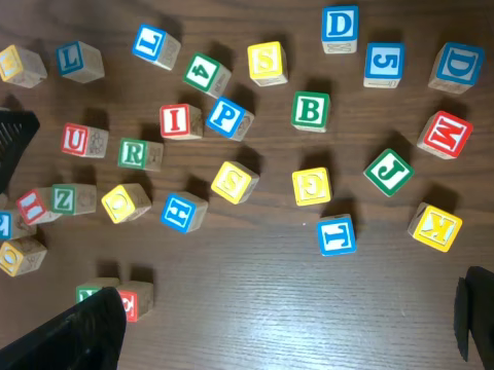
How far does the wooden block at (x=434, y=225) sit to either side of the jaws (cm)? Right: 12.4 cm
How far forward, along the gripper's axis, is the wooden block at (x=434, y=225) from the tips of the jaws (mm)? About 162 mm
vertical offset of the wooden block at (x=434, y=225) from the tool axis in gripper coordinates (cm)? Down: 7.3 cm
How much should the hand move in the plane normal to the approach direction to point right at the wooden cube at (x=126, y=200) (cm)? Left: 15.6 cm / down: 8.1 cm
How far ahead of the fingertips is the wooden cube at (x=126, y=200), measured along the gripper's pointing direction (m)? About 0.220 m
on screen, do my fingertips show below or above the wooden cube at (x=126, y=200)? Below
